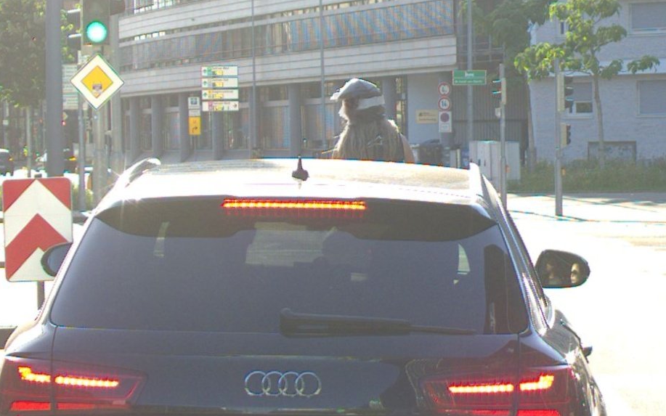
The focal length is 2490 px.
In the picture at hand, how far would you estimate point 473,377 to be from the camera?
6.65 meters

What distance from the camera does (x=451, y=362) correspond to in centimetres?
656

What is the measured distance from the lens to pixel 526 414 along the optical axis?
6.62 m

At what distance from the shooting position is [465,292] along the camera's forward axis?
6.81m

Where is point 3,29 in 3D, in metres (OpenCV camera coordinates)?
(-9.72, -5.24, 73.86)

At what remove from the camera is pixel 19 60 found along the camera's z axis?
7246 cm

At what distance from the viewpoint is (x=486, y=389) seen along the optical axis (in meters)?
6.59

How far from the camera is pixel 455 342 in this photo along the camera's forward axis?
262 inches

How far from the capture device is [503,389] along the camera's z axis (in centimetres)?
658

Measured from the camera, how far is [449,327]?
6.62 m

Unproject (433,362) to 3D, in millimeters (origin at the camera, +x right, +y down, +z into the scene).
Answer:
(266, 404, 6533)
